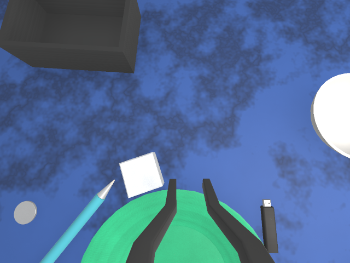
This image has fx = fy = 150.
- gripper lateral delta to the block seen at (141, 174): left 1.7in
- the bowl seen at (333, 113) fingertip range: 7.4in
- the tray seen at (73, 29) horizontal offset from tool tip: left 5.6in
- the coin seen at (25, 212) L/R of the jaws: left
